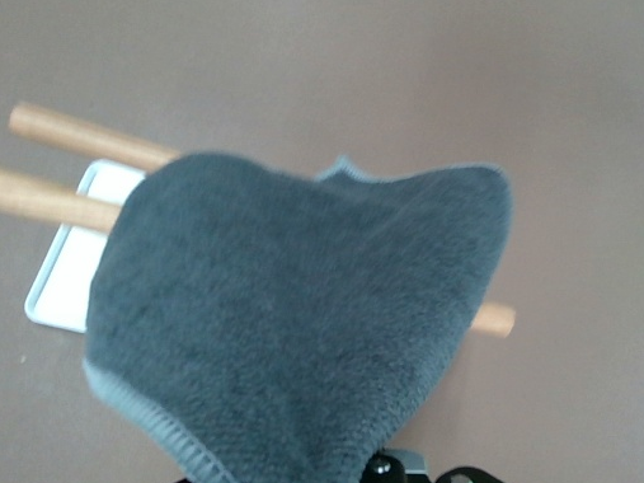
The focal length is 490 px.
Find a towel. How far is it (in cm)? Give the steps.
Pixel: (295, 313)
Endpoints: (112, 231), (444, 373)
Apparent span = sqrt((444 - 112)**2 + (373 - 231)**2) = 361 px
Physical span ~ 12.2 cm
Distance from the camera = focal length * physical span / apparent span = 490 * 12.2 / 361 = 16.6 cm
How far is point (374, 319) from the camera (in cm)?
15.9
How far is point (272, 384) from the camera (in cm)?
12.7
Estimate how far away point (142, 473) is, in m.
0.28
